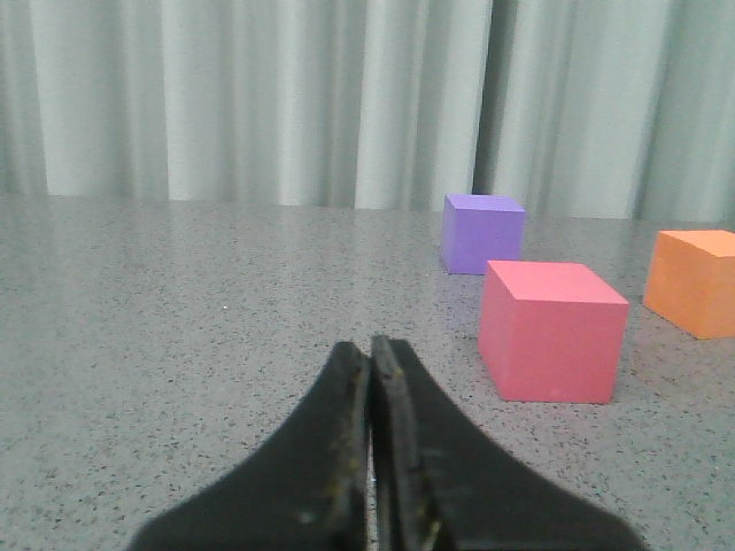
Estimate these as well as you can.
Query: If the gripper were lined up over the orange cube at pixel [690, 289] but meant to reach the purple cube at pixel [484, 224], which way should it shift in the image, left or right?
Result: left
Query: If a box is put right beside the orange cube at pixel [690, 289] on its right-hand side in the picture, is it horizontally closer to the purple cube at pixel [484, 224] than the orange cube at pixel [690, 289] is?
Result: no
